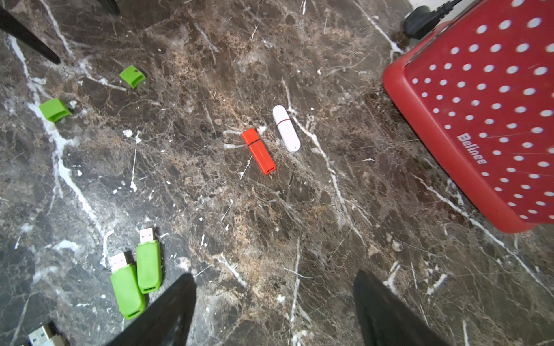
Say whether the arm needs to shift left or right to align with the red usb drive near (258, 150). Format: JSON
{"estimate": "left"}
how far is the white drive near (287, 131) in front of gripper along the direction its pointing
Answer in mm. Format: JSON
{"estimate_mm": 176}
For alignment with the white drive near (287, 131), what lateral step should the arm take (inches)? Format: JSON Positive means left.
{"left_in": -0.5}
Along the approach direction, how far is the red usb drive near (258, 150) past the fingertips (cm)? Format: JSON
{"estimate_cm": 15.5}
